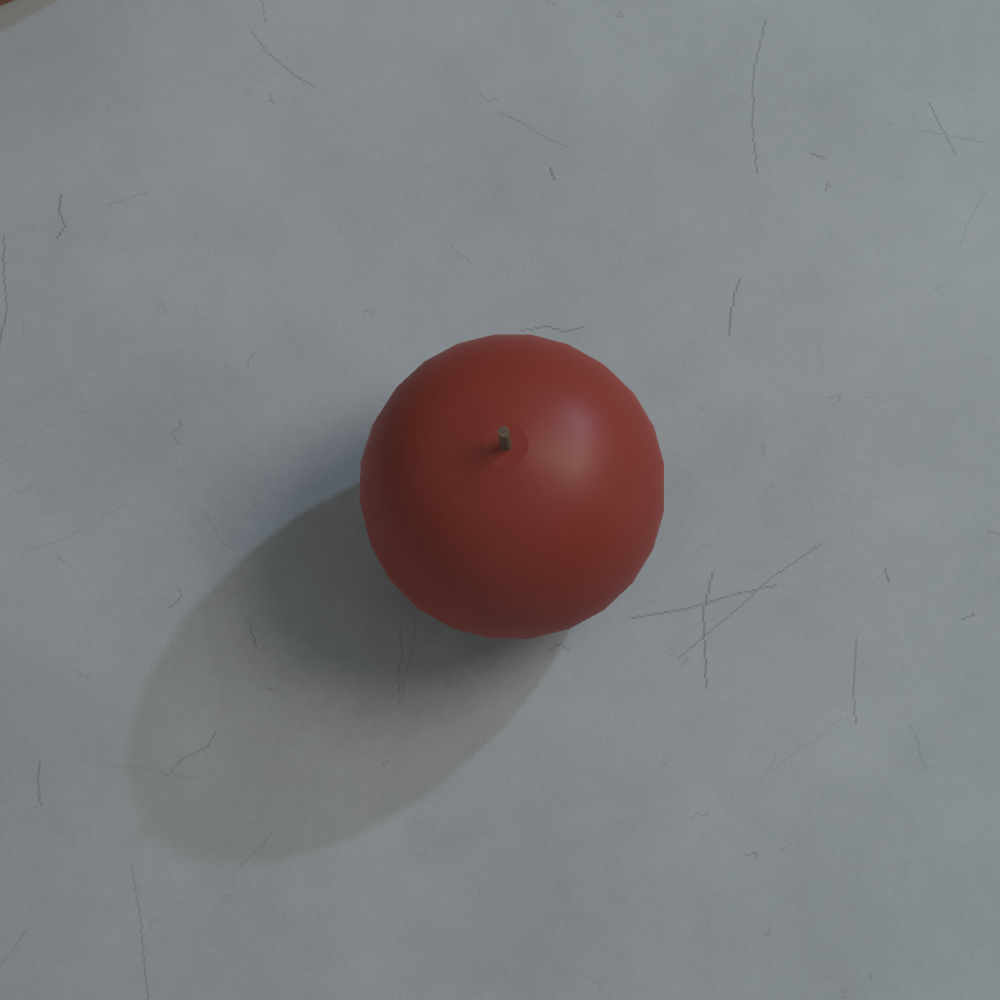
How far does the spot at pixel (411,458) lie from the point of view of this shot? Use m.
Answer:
0.777 m
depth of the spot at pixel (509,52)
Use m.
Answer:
0.867 m
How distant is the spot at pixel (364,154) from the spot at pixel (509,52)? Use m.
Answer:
0.045 m
